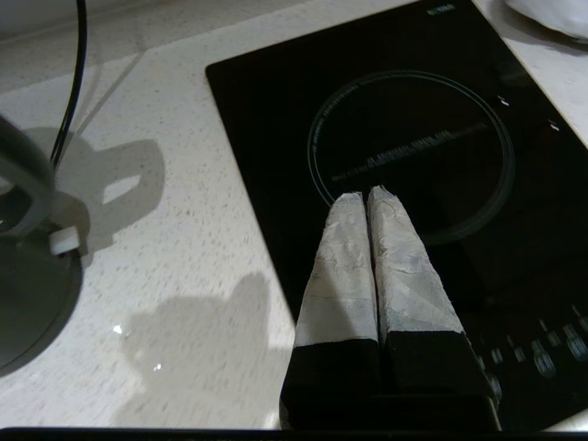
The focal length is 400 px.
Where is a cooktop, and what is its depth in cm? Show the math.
Position in the image: (549, 201)
Endpoints: (290, 40), (580, 411)
Span in the image = sqrt((580 - 290)^2 + (411 - 40)^2) = 471 px
Physical span ≈ 44.2 cm
Distance = focal length * physical span / span in the image = 400 * 44.2 / 471 = 37.5 cm
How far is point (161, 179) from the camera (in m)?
0.389
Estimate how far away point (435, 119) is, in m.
0.402
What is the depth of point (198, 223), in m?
0.369
